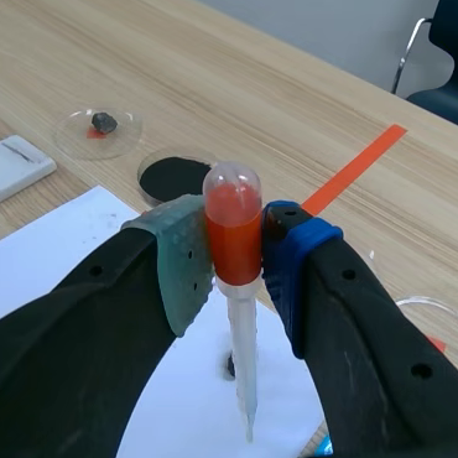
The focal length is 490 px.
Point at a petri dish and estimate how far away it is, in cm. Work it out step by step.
Position in the image: (78, 140)
Edge pixels: (55, 133), (141, 133)
Span in the image = 141 - 55 = 86 px
Physical span ≈ 9.1 cm
Depth = focal length * physical span / span in the image = 490 * 9.1 / 86 = 51.8 cm
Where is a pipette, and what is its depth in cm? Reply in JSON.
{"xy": [232, 185], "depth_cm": 11.0}
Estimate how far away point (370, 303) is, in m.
0.079
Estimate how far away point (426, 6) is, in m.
1.185
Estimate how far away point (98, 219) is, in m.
0.444
